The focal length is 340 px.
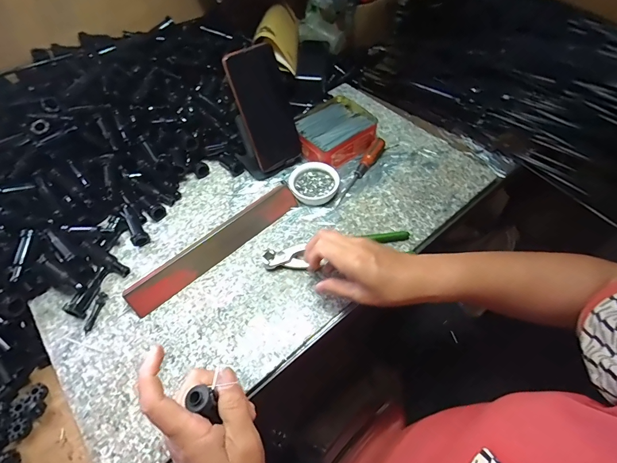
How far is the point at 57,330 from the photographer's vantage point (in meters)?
0.420

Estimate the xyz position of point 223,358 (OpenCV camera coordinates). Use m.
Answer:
(-0.098, 0.146, 0.394)

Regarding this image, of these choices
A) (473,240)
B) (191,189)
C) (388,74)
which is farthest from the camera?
(473,240)

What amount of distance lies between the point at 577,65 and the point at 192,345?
28.35 inches

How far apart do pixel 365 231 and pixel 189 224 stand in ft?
0.850

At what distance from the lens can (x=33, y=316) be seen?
0.435m

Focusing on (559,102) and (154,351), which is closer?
(154,351)

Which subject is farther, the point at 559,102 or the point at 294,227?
the point at 559,102

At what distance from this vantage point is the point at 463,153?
1.958ft

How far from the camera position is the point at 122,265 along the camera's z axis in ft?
1.522

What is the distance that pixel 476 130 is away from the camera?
63.3cm

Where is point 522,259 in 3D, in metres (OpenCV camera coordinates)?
(0.235, 0.031, 0.374)

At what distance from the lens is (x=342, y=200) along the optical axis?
1.727ft

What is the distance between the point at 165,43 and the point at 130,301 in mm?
459

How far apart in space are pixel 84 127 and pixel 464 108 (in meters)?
0.648

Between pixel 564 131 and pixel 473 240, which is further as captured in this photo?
pixel 473 240

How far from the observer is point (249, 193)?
1.774ft

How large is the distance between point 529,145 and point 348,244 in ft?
1.404

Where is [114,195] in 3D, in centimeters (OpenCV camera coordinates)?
(-29.0, -5.3, 50.9)

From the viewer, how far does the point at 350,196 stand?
0.531 meters

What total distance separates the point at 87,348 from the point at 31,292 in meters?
0.109

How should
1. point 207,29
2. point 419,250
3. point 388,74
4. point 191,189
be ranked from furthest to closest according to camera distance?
point 388,74
point 207,29
point 191,189
point 419,250

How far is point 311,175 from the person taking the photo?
545 mm
